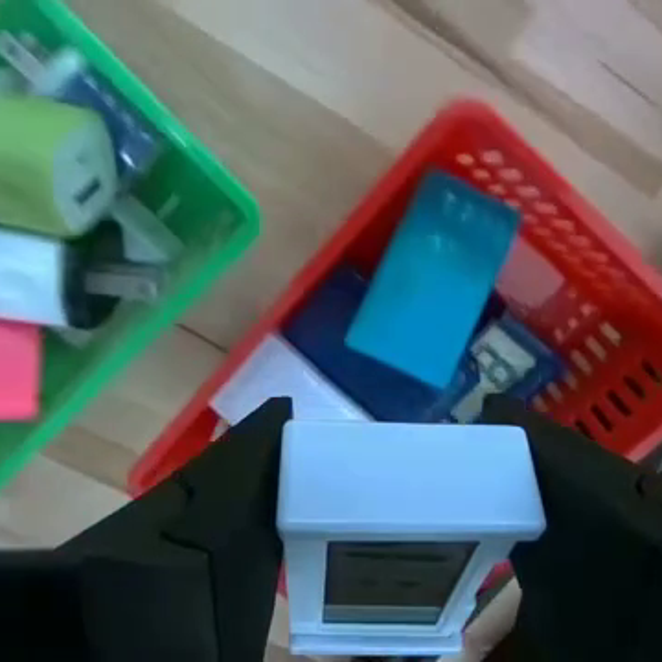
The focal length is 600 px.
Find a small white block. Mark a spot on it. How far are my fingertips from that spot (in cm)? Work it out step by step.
Where the fingertips would meet: pixel (404, 430), depth ≈ 10.9 cm
Small white block: pixel (401, 482), depth ≈ 8.6 cm
Forward = object depth − fingertip depth = 8.6 − 10.9 = -2.3 cm
Right of the fingertips ≈ -0.3 cm
Down from the fingertips ≈ 0.4 cm
Total distance = √(forward² + right² + down²) = √((-2.3)² + (-0.3)² + 0.4²) = 2.4 cm
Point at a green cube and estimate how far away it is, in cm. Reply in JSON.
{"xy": [35, 164], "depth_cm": 16.3}
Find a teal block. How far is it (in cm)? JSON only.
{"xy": [431, 276], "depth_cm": 18.2}
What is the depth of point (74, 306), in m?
0.17
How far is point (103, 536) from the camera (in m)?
0.06
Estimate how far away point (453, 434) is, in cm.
9.2
